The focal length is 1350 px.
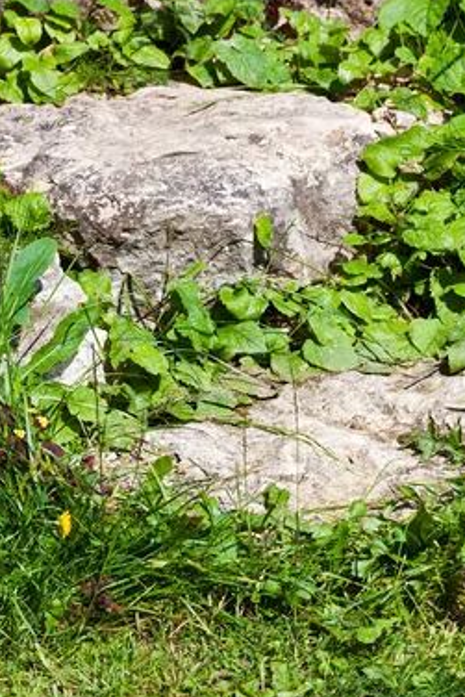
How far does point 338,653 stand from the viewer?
332 centimetres

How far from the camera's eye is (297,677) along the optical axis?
10.7ft

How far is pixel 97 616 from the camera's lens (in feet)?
11.1

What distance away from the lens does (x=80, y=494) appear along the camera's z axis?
11.3ft

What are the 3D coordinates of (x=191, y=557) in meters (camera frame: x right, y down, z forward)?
(-0.10, 0.52, 3.41)

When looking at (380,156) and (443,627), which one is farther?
(380,156)

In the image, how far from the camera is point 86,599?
3.36m

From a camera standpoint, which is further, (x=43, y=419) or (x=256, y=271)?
(x=256, y=271)

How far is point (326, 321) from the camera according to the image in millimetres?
4288

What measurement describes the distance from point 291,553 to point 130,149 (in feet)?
5.45

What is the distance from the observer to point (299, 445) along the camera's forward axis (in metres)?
3.89

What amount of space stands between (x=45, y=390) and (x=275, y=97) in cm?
164

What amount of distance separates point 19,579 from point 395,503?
102cm

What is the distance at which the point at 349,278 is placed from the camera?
449cm

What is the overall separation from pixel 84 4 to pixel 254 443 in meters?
2.03

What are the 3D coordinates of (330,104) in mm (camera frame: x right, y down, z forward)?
(353, -875, 4844)

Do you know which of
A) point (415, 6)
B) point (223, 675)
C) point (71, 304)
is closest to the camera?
point (223, 675)

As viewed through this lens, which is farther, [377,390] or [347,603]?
[377,390]

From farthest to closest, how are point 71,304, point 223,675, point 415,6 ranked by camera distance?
point 415,6
point 71,304
point 223,675

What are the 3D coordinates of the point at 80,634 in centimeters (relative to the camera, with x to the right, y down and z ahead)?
(-38, 71, 336)

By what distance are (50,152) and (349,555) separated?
5.86 feet

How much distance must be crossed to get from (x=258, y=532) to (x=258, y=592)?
0.69 ft

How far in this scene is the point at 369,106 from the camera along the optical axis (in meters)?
4.85
